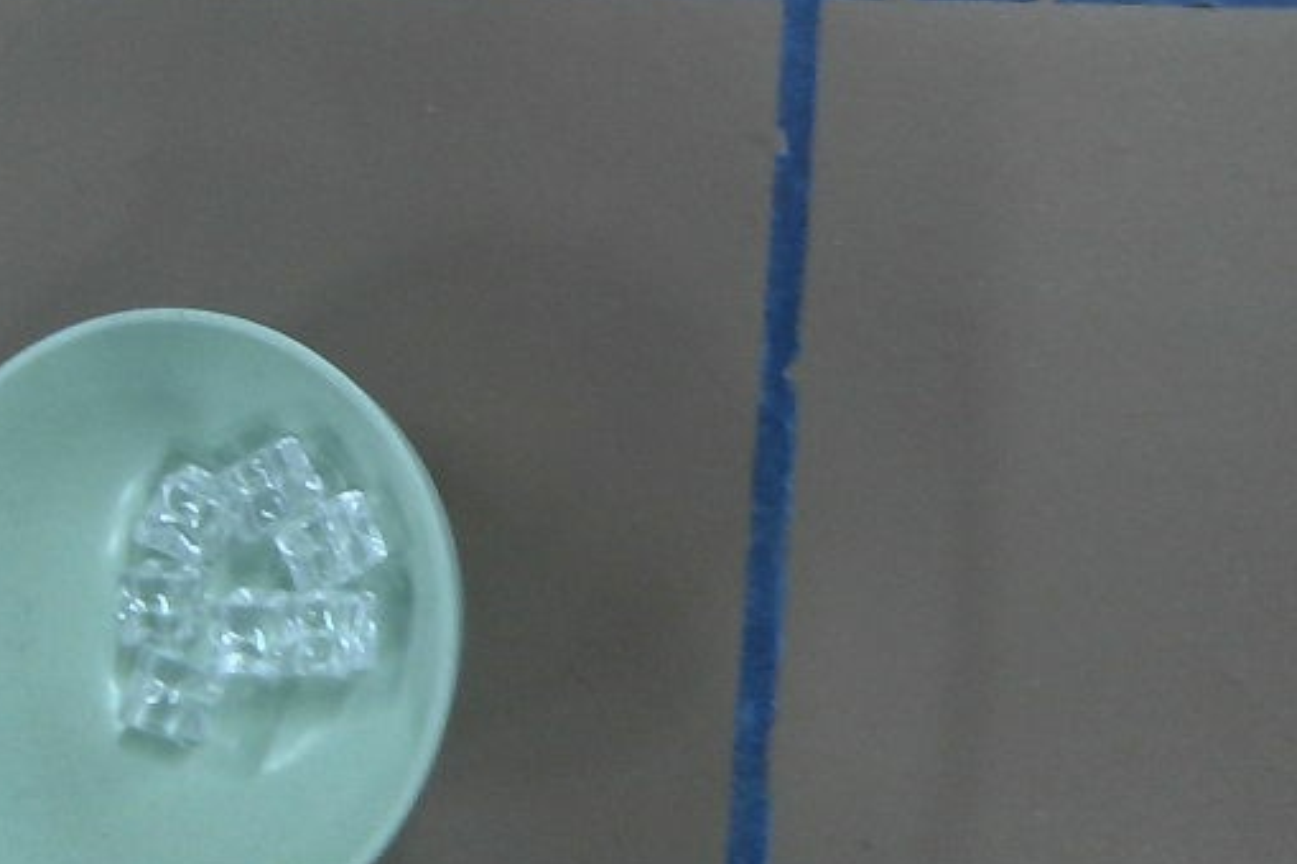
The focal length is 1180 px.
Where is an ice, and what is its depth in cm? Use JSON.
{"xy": [332, 544], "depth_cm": 30.3}
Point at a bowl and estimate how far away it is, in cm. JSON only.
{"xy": [8, 539], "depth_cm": 28.8}
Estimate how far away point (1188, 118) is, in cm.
29.0
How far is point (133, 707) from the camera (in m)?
0.298
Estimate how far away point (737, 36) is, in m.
0.311
